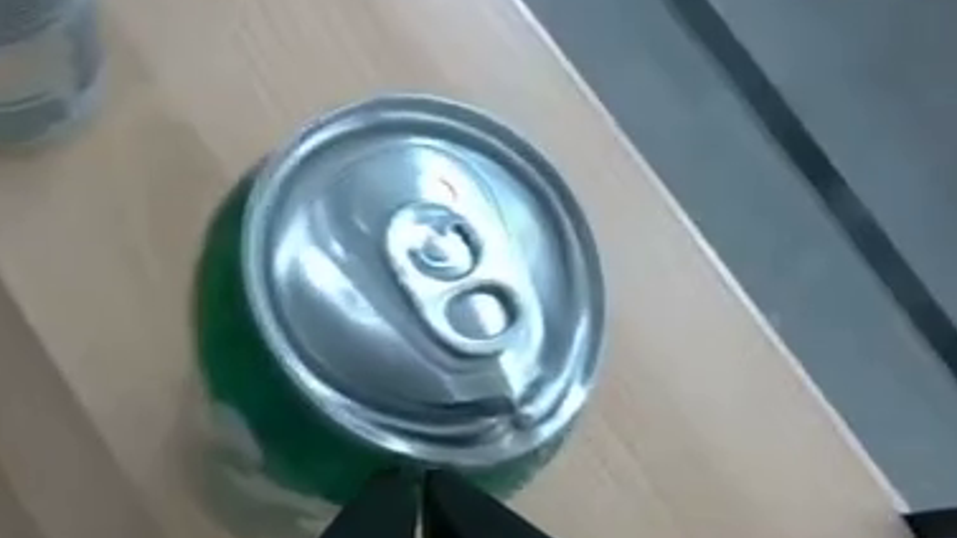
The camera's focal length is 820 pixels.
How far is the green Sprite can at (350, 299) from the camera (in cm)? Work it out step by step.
True span ≈ 5.8 cm
Opposite edges: (196, 307), (602, 288)
Span in the image = √((602 − 196)² + (307 − 288)²) = 406 px
Depth = focal length × true span / span in the image = 820 × 5.8 / 406 = 11.7 cm
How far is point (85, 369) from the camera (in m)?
0.222
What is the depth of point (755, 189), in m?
1.387
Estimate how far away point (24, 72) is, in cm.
20.1
